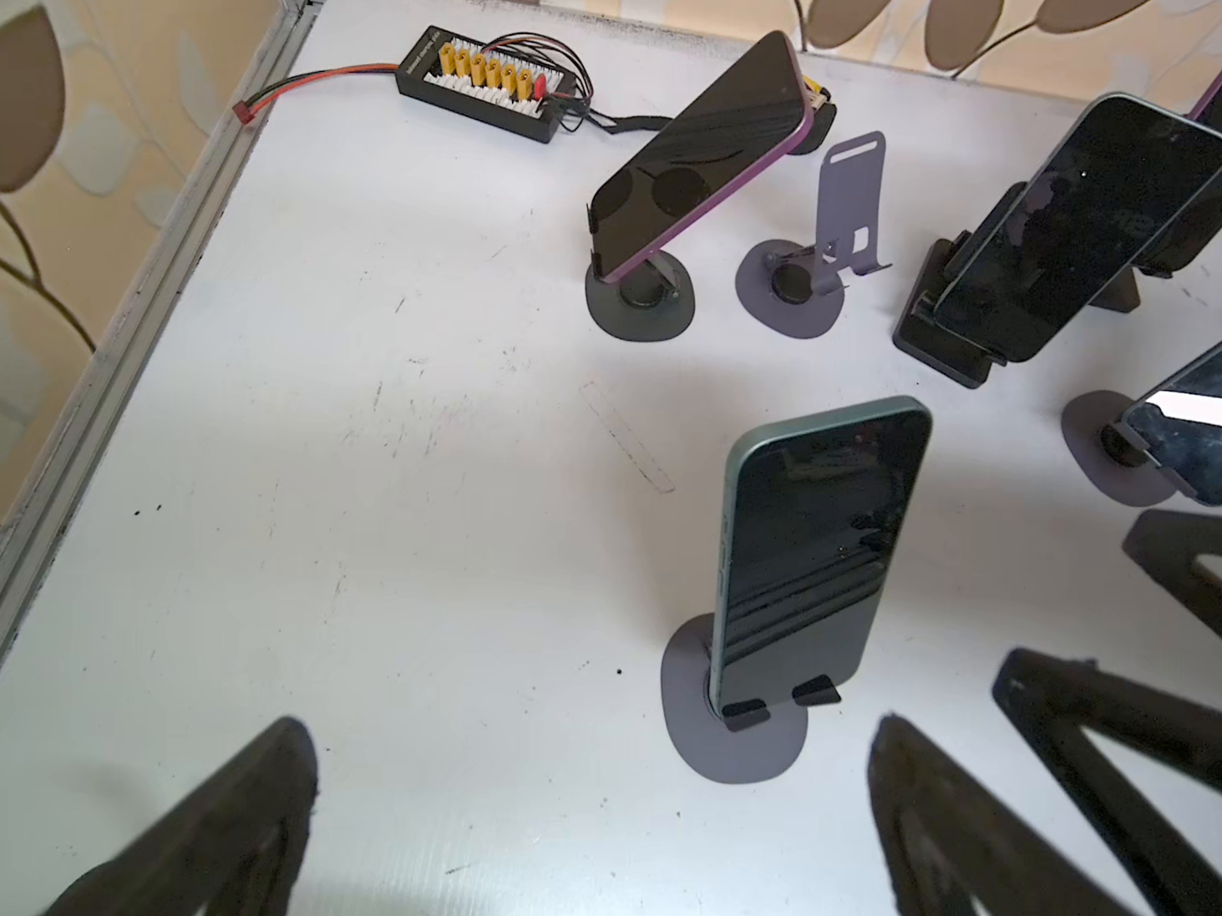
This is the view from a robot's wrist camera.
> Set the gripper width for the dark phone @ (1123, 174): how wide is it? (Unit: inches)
roughly 2.9 in
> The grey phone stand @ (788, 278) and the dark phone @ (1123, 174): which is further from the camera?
the grey phone stand
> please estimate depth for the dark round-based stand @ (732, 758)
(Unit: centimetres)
roughly 30.3 cm
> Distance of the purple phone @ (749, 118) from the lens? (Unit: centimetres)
roughly 29.2 cm
